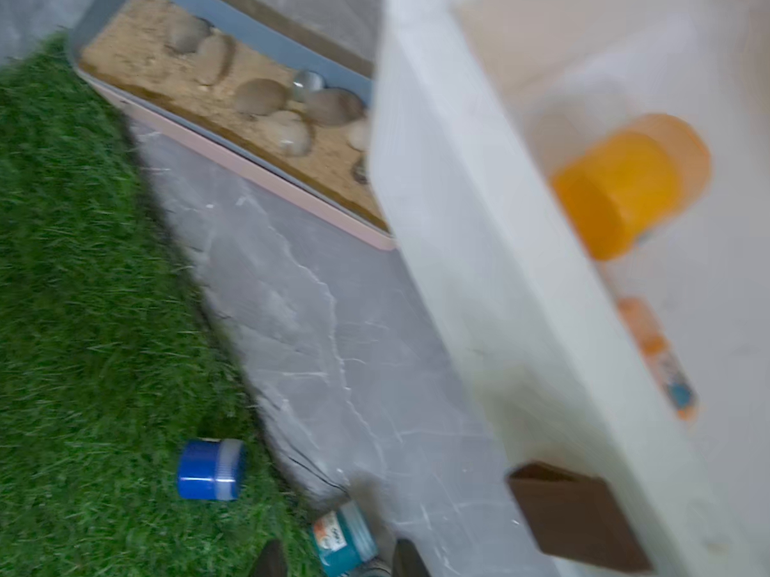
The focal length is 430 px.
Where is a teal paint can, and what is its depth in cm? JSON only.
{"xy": [342, 538], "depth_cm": 27.4}
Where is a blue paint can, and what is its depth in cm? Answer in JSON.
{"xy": [210, 464], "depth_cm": 26.2}
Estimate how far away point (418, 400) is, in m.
0.309
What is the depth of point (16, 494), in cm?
26.6
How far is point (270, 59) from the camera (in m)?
0.322
